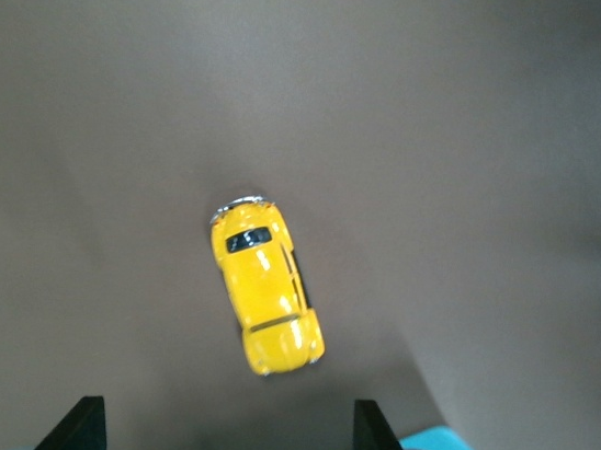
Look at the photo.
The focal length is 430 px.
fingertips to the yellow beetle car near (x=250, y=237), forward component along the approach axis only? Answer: 0.086 m more.
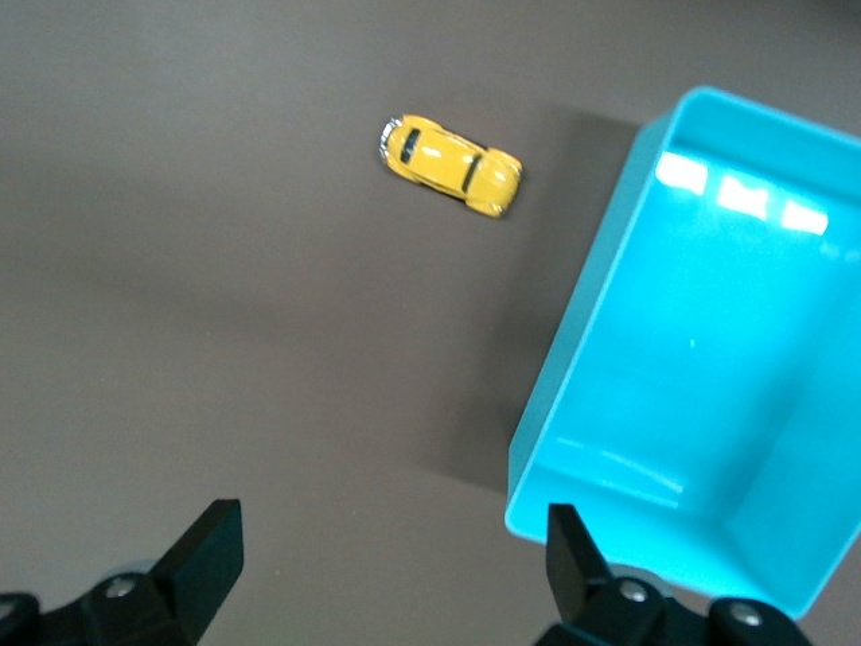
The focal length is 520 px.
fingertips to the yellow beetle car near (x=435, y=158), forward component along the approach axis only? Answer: 0.245 m more.
